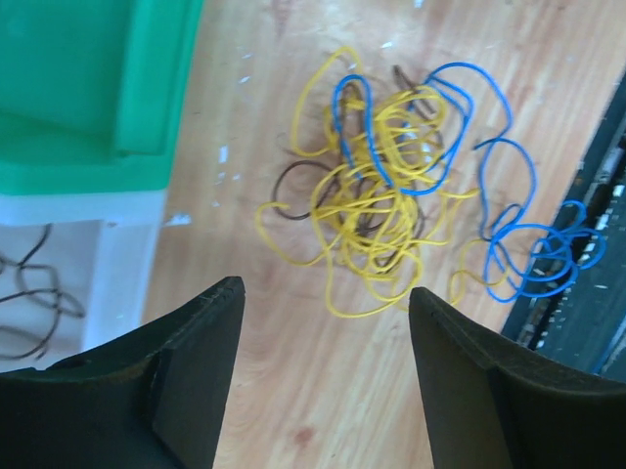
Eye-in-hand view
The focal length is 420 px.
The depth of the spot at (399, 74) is 22 cm.
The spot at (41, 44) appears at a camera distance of 19 cm.
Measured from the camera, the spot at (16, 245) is 21 cm away.
